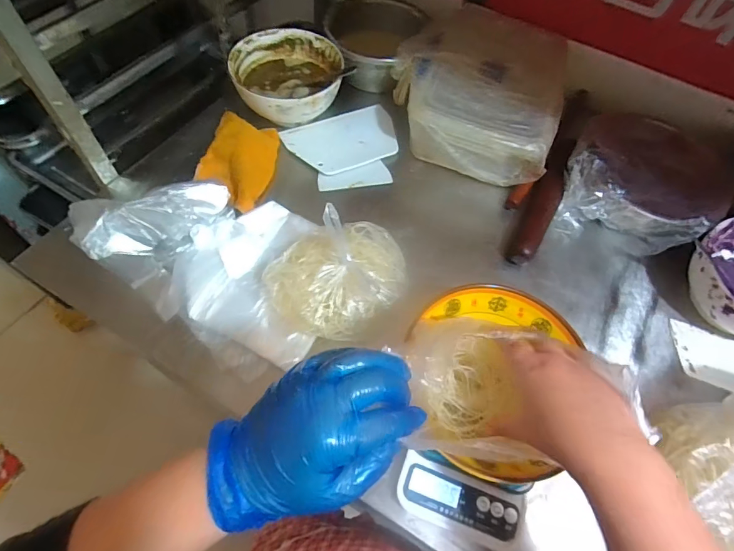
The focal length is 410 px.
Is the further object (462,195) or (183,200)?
(462,195)

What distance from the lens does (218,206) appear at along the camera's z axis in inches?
22.23

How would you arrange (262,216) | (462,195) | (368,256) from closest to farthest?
(368,256)
(262,216)
(462,195)

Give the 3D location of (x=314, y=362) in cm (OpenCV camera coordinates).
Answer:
(-3.4, 5.6, 26.7)

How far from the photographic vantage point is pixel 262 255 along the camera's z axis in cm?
56.5

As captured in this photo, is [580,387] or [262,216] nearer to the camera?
[580,387]

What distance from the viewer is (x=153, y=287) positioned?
54.3 cm

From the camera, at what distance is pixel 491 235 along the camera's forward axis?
24.98 inches

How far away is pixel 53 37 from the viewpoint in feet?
1.862

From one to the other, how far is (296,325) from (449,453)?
0.729ft

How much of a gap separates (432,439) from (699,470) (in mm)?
277

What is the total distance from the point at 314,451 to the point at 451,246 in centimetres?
44.4

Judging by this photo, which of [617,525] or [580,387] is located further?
[580,387]

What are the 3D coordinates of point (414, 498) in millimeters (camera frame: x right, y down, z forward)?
(49, 232, 427)

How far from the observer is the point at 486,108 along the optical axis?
609mm

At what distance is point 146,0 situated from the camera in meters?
0.996

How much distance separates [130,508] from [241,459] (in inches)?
3.15

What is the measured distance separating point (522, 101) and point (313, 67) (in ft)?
1.184

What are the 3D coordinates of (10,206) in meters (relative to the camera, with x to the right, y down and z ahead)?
(-1.001, -0.194, 1.153)

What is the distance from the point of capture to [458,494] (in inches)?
17.10

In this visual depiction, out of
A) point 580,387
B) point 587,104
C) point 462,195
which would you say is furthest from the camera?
point 587,104

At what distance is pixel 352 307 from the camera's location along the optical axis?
486 millimetres

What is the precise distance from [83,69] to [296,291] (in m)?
0.913
